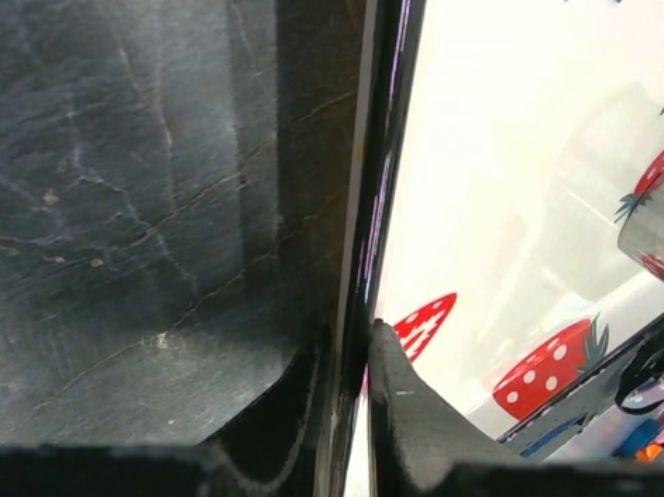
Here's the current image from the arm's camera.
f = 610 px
Prompt: How distant is point (106, 33) from point (33, 379)? (Unit: cm)
Response: 6.0

Prompt: Pick the nearer of point (33, 379) and point (106, 33).
Response: point (106, 33)

Prompt: What distance is point (489, 159) from the camera at? (Unit: cm)
Response: 13.9

Prompt: Please report the distance between the lens and point (432, 278). (Unit: cm)
Response: 15.9

Prompt: Give the depth of point (341, 214) relative to the camera. (Unit: cm)
Response: 12.4

Prompt: Camera distance of point (246, 445)? (Unit: cm)
Response: 7.8

